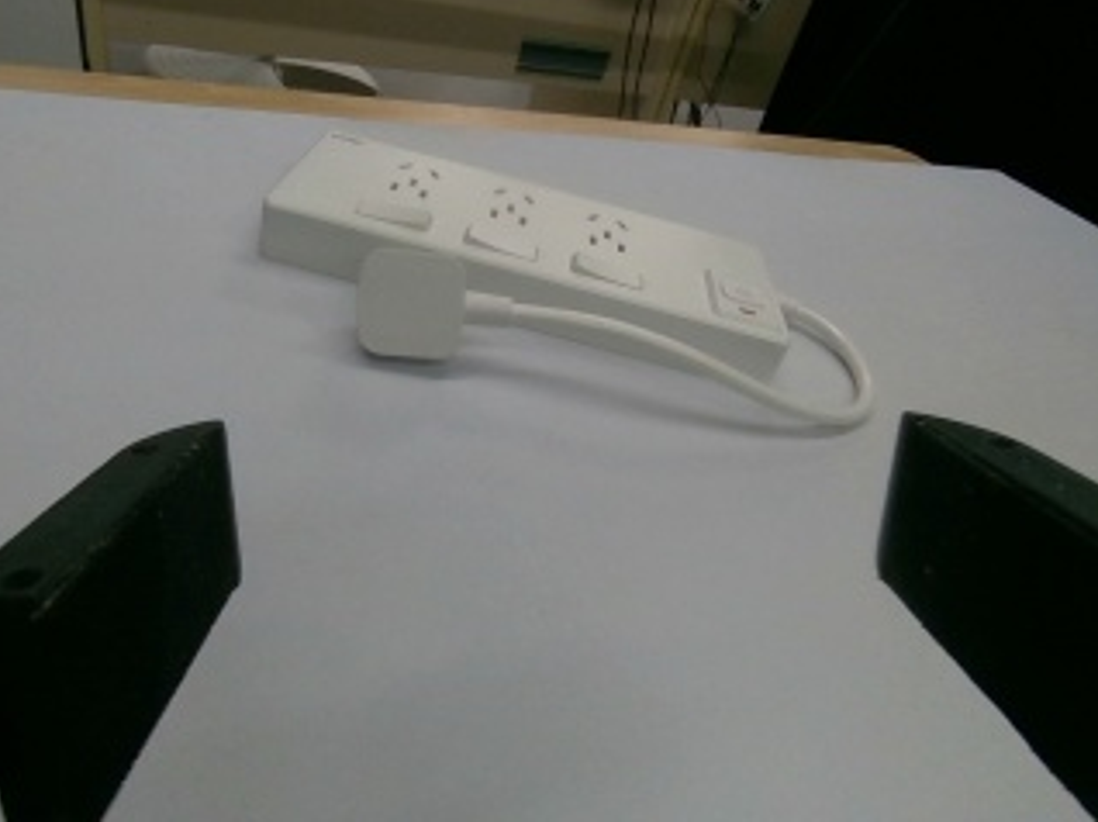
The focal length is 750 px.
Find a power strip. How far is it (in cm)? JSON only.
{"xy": [557, 250], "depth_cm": 30.8}
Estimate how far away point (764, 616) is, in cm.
21.5
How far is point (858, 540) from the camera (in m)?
0.250
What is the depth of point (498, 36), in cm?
147.0
